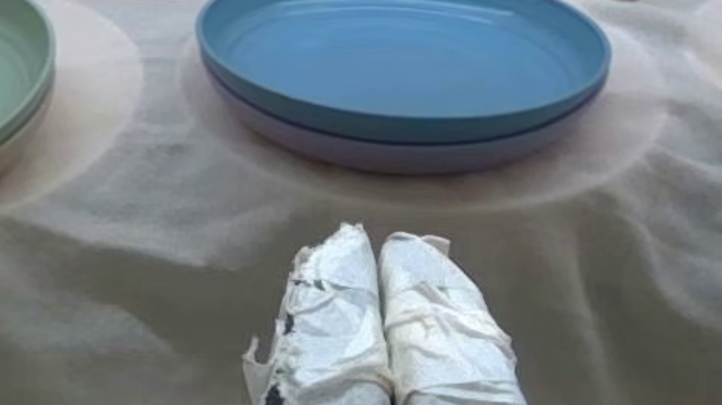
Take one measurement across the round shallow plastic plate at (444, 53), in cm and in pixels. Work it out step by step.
Actual span ≈ 19.4 cm
Edges: (203, 53), (609, 53)
Span in the image = 609 − 203 = 406 px
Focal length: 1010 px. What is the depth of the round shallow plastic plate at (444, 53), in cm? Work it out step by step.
Depth = focal length × actual span / span in the image = 1010 × 19.4 / 406 = 48.3 cm
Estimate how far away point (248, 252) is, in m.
0.419
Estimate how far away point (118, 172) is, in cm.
44.1
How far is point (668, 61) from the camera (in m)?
0.513
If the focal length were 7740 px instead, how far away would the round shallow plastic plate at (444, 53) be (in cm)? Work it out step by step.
Depth = focal length × actual span / span in the image = 7740 × 19.4 / 406 = 369.8 cm
